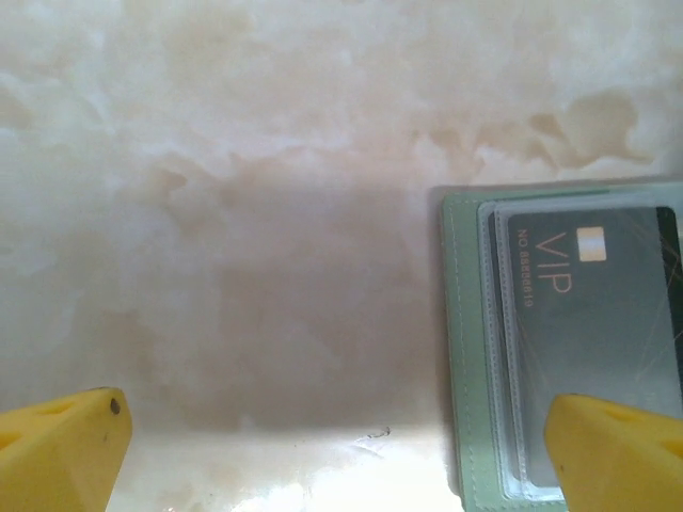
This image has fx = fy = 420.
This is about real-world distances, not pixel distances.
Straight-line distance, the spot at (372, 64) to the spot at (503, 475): 14.3 cm.
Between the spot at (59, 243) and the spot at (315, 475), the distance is 11.3 cm.
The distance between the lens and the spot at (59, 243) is 13.8 cm.
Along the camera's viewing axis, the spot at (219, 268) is 13.9 cm out.
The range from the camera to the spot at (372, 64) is 14.7 cm.
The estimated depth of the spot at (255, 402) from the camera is 13.6 cm.
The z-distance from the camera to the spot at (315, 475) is 13.5 cm.
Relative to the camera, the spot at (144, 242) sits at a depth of 13.9 cm.
